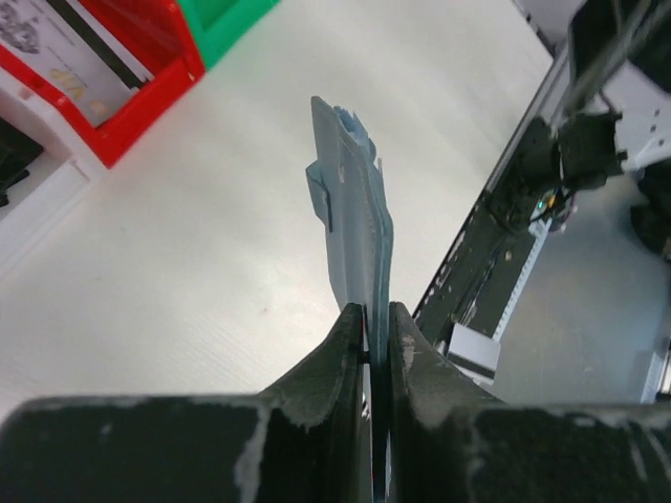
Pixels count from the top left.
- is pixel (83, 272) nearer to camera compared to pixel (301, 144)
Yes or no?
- Yes.
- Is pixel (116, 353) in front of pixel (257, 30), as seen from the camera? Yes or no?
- Yes.
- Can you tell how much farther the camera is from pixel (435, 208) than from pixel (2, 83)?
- 25.0cm.
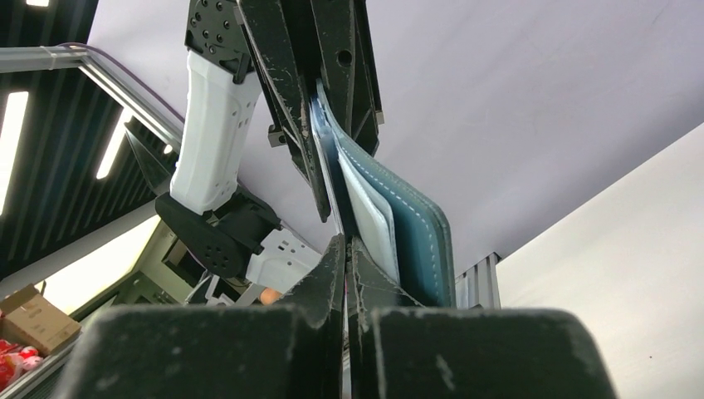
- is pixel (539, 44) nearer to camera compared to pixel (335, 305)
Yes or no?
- No.
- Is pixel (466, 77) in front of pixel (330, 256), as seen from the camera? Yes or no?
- No.
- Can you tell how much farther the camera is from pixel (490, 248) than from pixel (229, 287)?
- 9.7cm.
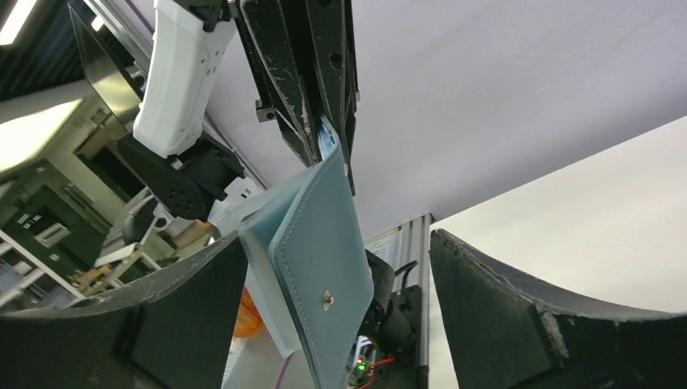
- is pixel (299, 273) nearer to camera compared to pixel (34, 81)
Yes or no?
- Yes.
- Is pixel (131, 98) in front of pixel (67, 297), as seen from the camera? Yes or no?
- Yes.
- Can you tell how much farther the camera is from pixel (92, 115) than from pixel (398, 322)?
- 415.7cm.
